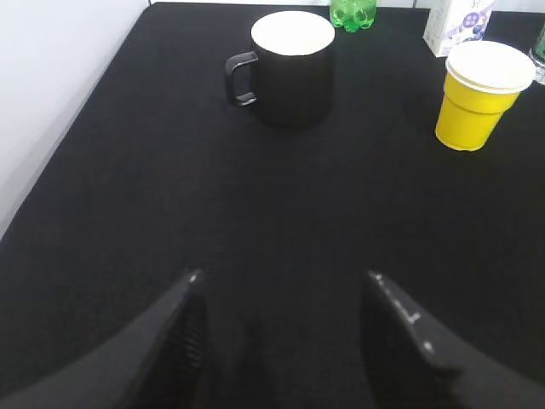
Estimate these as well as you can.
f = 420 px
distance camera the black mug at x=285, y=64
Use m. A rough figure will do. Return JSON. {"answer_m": 0.39}
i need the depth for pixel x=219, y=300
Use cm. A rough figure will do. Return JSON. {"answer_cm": 31}
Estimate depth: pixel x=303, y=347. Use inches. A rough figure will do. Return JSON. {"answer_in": 11}
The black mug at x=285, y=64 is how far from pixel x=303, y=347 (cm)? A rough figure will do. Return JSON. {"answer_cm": 24}
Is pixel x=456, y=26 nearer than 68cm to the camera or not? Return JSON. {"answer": true}
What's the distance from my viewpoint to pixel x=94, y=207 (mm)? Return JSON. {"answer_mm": 371}
